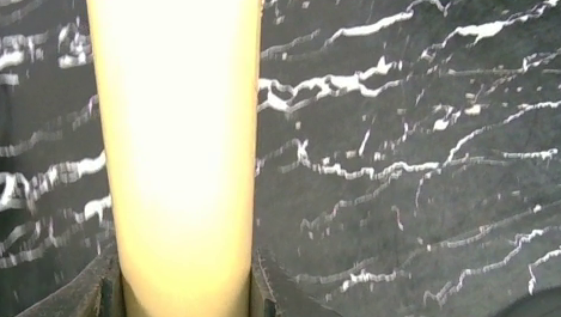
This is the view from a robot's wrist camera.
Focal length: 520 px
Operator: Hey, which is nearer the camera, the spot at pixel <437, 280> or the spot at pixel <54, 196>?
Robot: The spot at pixel <437, 280>, by the look of it.
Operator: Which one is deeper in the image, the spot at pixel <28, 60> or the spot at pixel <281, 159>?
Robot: the spot at pixel <28, 60>
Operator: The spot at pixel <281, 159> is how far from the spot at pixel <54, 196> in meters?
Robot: I'd say 0.141 m.
